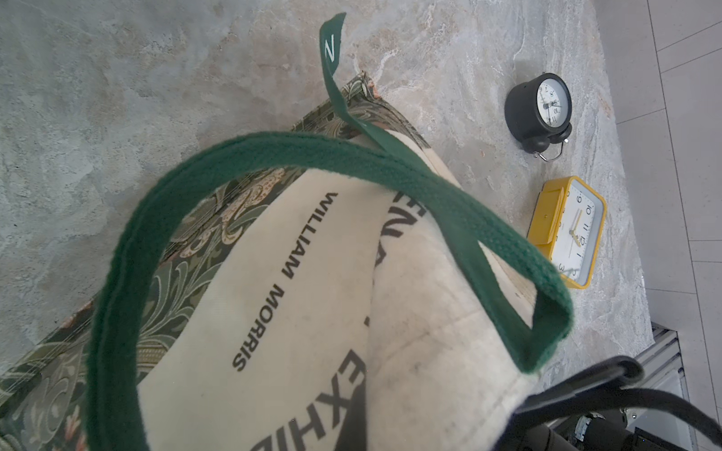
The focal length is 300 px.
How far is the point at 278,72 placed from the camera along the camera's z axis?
0.324 meters

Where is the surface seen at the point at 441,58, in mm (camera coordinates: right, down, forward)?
(110, -212, 400)

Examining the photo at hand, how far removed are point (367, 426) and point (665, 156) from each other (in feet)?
2.374

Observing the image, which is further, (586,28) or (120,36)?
(586,28)

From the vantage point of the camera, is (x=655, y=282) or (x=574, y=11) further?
(x=655, y=282)

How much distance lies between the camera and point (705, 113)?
1.515 feet

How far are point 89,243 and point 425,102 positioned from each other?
1.230 feet

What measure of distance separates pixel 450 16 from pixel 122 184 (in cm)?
43.0

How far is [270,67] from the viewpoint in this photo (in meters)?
0.322

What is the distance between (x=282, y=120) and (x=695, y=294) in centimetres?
75.9

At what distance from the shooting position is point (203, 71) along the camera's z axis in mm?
299

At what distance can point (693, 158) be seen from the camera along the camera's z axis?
485mm

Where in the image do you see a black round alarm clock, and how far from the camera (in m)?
(538,108), 0.407 m

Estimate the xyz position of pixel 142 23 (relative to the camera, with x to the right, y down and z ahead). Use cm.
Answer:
(-19.9, -17.3, 28.3)

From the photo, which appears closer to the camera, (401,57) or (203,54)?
(203,54)

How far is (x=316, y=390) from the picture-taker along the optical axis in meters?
0.091

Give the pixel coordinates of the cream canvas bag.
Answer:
(280, 314)

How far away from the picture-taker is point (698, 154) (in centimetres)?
47.7

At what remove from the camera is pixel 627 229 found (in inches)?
21.72
